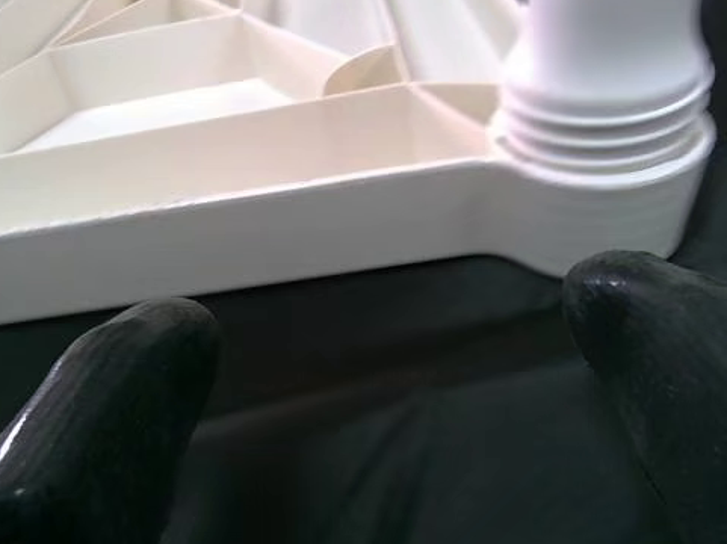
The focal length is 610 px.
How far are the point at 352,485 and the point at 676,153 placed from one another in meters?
0.098

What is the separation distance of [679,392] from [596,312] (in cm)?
2.2

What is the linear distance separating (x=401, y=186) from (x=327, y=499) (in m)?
0.069

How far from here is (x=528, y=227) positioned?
0.145m

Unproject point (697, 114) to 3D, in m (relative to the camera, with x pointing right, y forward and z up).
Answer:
(0.071, 0.132, 0.034)

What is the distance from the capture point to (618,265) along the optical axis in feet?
0.301

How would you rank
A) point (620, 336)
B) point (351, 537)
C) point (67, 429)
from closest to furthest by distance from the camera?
point (67, 429) → point (620, 336) → point (351, 537)

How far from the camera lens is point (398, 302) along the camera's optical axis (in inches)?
5.93

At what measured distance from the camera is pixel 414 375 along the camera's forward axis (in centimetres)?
13.9

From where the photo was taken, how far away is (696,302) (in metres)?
0.075

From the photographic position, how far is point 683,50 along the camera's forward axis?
125 mm

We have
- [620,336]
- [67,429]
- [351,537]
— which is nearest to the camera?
[67,429]

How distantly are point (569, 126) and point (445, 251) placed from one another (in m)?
0.043

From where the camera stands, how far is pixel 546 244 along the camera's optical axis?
0.145 metres

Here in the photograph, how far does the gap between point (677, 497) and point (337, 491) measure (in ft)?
0.221

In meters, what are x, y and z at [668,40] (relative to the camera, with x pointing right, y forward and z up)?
(0.060, 0.122, 0.046)

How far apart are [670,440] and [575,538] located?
45 millimetres

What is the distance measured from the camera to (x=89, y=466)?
0.061 m

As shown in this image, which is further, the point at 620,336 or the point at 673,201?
the point at 673,201

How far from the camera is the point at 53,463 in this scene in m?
0.058

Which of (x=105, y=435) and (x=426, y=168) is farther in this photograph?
(x=426, y=168)

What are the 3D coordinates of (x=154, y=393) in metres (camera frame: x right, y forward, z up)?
(-0.026, 0.076, -0.015)
